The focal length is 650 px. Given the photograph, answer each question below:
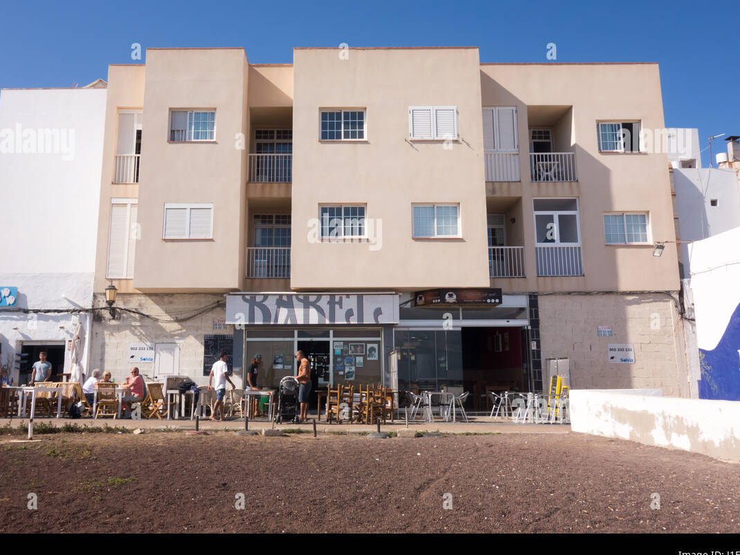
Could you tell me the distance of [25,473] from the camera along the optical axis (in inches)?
338

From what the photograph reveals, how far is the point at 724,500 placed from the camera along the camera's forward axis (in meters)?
7.42

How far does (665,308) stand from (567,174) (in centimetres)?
504

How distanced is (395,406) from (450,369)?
3.02 m

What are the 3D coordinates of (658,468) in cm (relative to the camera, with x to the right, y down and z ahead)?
(399, 265, 926)

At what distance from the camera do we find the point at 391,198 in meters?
19.2

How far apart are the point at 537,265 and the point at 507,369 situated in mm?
3387

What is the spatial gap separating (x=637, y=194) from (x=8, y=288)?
762 inches

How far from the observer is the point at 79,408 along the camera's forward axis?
16744mm

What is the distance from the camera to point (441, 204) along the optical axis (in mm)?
19322

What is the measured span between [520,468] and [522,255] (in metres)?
11.5

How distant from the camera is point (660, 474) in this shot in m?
8.87

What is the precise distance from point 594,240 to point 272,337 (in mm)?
10198

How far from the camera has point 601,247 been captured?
20.2 meters

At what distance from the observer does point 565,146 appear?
70.3 feet

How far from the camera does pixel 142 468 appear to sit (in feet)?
29.8

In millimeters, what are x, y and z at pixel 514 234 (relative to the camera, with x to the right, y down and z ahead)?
(4621, -1389, 21063)

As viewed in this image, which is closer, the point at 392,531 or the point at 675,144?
the point at 392,531

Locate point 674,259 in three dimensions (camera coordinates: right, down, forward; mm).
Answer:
(9289, -567, 20307)
